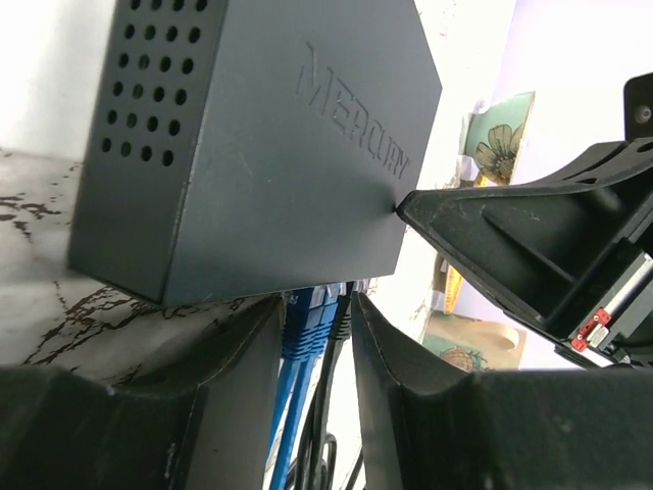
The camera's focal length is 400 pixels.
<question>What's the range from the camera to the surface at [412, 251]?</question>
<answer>Roughly 368 mm</answer>
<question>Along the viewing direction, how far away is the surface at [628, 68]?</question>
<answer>Roughly 586 mm</answer>
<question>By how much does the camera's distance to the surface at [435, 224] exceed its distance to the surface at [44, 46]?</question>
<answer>Roughly 109 mm</answer>
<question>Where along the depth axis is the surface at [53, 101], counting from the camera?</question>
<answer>Roughly 66 mm</answer>
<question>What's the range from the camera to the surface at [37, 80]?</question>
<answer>Roughly 63 mm</answer>
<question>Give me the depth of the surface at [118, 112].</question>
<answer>Roughly 69 mm</answer>
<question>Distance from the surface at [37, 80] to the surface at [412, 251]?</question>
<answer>Roughly 330 mm</answer>
